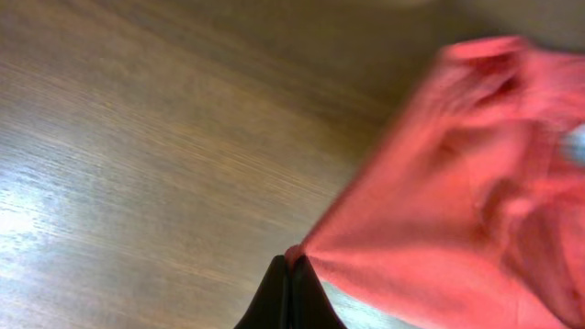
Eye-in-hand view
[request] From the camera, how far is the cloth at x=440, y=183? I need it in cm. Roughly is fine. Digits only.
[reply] 26
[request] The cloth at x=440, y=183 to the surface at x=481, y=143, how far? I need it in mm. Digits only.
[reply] 48
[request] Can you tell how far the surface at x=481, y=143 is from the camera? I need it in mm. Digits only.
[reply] 253
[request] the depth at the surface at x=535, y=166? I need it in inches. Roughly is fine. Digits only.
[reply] 10
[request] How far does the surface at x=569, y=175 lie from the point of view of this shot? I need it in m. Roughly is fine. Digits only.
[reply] 0.26
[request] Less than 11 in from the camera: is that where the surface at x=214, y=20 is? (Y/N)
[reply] Y
